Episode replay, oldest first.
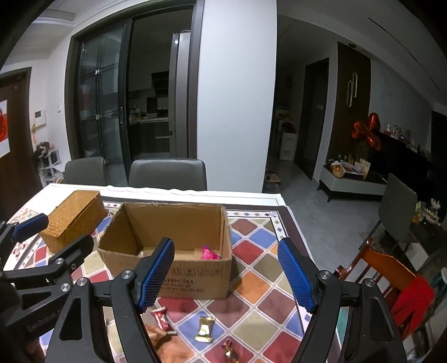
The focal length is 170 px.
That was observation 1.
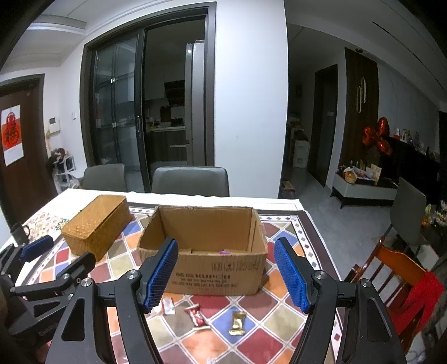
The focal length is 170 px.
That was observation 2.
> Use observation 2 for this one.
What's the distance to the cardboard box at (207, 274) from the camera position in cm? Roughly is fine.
The camera is 29 centimetres from the cardboard box at (207, 274).
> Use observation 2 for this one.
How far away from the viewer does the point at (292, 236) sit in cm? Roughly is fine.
52 centimetres from the camera.
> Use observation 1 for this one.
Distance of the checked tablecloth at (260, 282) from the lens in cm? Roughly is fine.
It's about 35 centimetres away.
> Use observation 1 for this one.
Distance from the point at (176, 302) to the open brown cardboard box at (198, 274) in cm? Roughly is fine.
roughly 13 centimetres
